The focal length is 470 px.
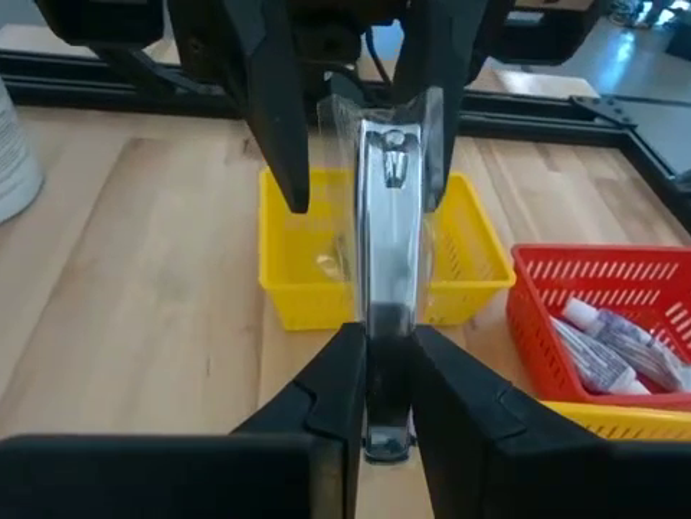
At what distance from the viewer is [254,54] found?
4.43 inches

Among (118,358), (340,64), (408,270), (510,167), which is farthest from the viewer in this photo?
(510,167)

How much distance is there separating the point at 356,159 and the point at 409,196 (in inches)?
0.55

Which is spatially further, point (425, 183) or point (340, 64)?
point (340, 64)

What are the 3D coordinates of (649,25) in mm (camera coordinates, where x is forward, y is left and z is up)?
(3615, -2382, 1829)

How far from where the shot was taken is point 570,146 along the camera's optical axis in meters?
0.518

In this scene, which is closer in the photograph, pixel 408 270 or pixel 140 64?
pixel 408 270

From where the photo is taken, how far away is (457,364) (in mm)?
82

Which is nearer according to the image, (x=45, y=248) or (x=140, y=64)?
(x=45, y=248)

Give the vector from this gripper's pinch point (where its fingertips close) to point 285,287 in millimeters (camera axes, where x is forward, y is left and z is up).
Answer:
(151, 44, 4)

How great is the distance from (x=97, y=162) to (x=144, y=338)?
0.644 feet

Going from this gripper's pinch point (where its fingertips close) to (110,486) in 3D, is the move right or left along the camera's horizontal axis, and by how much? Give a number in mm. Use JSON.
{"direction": "left", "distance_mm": 29}

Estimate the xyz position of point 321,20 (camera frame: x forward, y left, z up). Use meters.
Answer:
(0.163, 0.008, 0.083)

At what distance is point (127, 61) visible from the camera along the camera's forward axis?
1.421ft

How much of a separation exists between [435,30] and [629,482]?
4.56 inches

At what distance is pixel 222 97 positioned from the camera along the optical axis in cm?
46.6

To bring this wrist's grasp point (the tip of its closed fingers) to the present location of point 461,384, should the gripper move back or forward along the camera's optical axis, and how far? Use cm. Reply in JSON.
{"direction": "back", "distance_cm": 3.5}

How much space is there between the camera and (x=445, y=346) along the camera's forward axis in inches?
3.60

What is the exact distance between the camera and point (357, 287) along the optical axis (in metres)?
0.103

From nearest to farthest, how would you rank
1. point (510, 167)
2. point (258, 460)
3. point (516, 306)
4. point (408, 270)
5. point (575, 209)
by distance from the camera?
1. point (258, 460)
2. point (408, 270)
3. point (516, 306)
4. point (575, 209)
5. point (510, 167)

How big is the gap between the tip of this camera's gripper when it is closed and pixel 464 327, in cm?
22.8

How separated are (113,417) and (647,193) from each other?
0.507 meters

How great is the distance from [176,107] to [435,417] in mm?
460

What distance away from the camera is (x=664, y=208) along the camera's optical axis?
0.455 meters

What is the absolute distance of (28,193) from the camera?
0.349m

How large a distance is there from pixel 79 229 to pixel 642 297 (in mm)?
421

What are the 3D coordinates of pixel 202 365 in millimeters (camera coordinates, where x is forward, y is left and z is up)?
(280, 85, -63)
